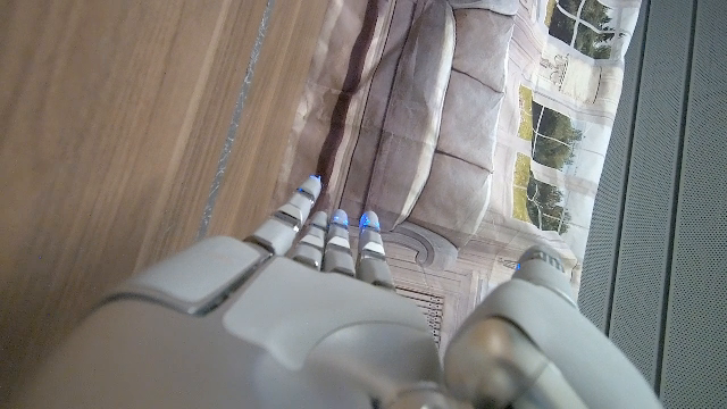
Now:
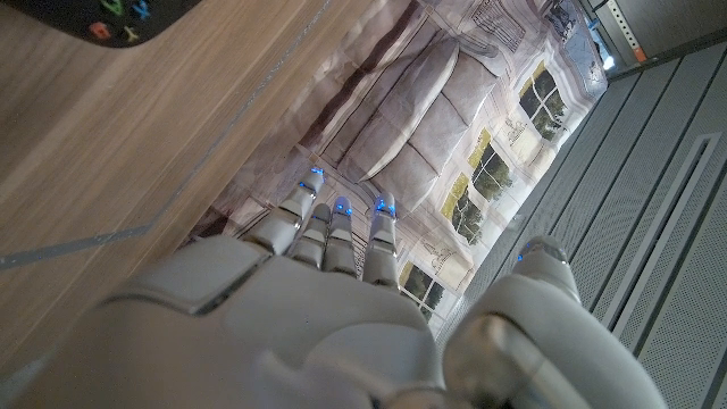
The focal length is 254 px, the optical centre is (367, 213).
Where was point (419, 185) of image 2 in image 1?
[473, 197]
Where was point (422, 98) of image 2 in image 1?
[431, 88]
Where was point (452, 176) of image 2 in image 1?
[508, 164]
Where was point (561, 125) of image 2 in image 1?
[614, 32]
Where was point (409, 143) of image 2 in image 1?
[438, 151]
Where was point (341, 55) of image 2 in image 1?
[314, 88]
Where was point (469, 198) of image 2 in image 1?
[536, 178]
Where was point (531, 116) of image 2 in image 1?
[569, 42]
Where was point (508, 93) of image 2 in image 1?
[532, 28]
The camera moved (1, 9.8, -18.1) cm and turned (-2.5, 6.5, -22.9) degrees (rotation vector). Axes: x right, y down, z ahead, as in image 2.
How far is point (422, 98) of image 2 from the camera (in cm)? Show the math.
Same point in image 1: (431, 88)
Lens distortion: small, but non-square pixels can throw off triangulation
Estimated depth ≈ 73.9 cm
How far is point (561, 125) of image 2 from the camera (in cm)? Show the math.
Same point in image 1: (614, 32)
Lens distortion: small, but non-square pixels can throw off triangulation
Estimated depth ≈ 97.3 cm
